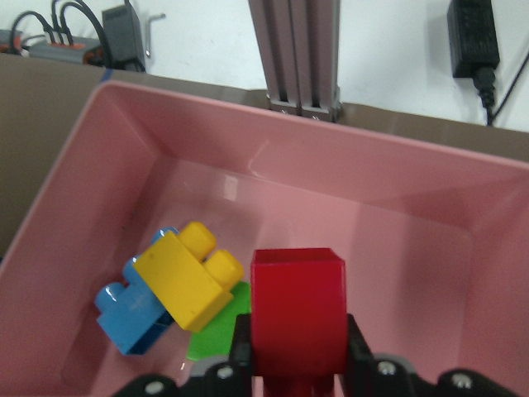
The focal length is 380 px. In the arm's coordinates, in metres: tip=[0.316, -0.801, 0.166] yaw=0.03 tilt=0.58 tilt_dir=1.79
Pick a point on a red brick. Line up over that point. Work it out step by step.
Red brick: pixel (297, 309)
Where the gripper would land: (294, 336)
Offset right in the image ≈ 0.004 m
Offset up in the image ≈ 0.004 m
Image right, in the arm's axes = (cos(yaw), sin(yaw)) = (cos(0.03), sin(0.03)) = (1.000, 0.030)
Image up, in the arm's axes = (-sin(yaw), cos(yaw)) = (-0.030, 1.000)
Move = offset right × image right + offset up × image up = 0.004 × (1.000, 0.030) + 0.004 × (-0.030, 1.000) = (0.004, 0.004) m
Target = tip + move = (0.316, -0.801) + (0.004, 0.004) = (0.320, -0.797) m
Length of the move = √(0.004² + 0.004²) = 0.006 m
Lined up before the move (within 0.02 m)? 0.006 < 0.02, so yes
